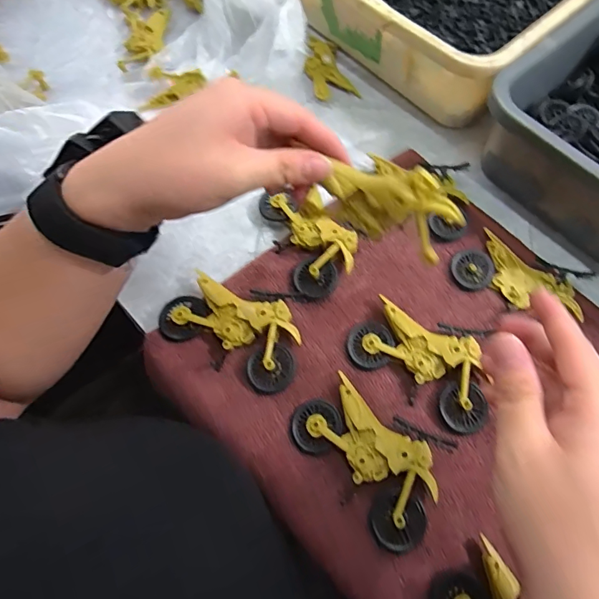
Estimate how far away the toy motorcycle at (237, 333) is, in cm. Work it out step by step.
Endpoints: (176, 304), (286, 386)
Actual size ≈ 11.0 cm
Size in pixels = √((286 - 176)² + (386 - 304)²) = 137 px
Focal length ≈ 440 px
Distance = focal length · actual size / size in pixels = 440 · 11.0 / 137 = 35.3 cm
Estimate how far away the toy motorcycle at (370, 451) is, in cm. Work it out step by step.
Endpoints: (338, 372), (405, 552)
Actual size ≈ 13.9 cm
Size in pixels = √((405 - 338)² + (552 - 372)²) = 192 px
Distance = focal length · actual size / size in pixels = 440 · 13.9 / 192 = 31.9 cm
